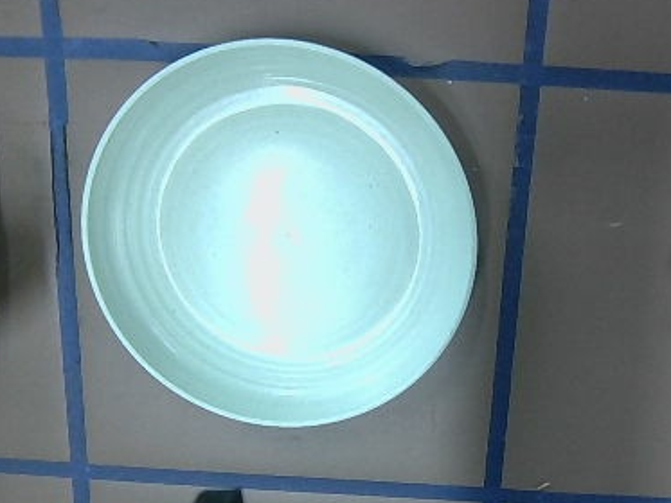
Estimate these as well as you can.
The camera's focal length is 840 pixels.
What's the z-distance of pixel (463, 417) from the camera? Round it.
18 inches
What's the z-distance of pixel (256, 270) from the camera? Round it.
18 inches
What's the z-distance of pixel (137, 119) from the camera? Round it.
17 inches
